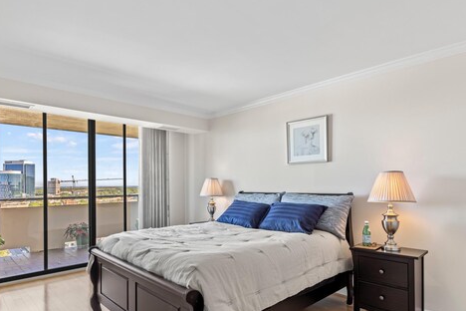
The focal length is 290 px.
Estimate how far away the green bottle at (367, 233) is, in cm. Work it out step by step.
Edge pixels: (366, 220), (366, 245)
True size ≈ 24.6 cm
Size in the image = 245 − 220 = 25 px
Depth = focal length × true size ÷ size in the image = 290 × 24.6 ÷ 25 = 285.4 cm
